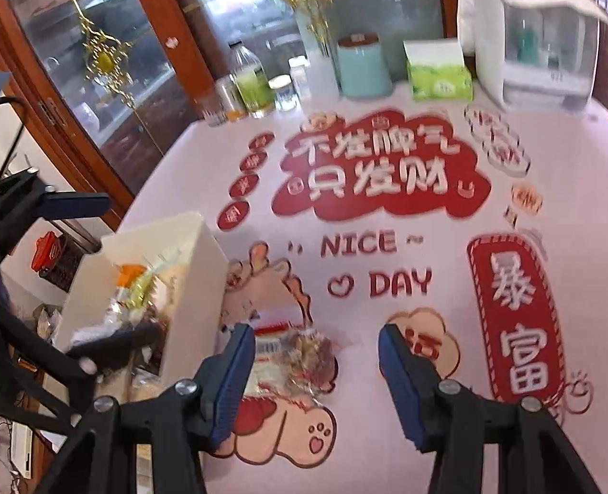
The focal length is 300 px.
From the viewpoint of this photo, the teal canister seen at (363, 69) is 20 inches away.
The green tissue box seen at (440, 78) sits 18 inches from the camera.
The range from the camera to the table seen at (411, 475) is 7 inches.
From the viewpoint of this photo, the surface at (454, 190) is 14 inches away.
Judging by eye, the surface at (450, 188) is 14 inches from the camera.
Straight-line distance, the teal canister seen at (363, 69) to the surface at (287, 65): 9 inches.
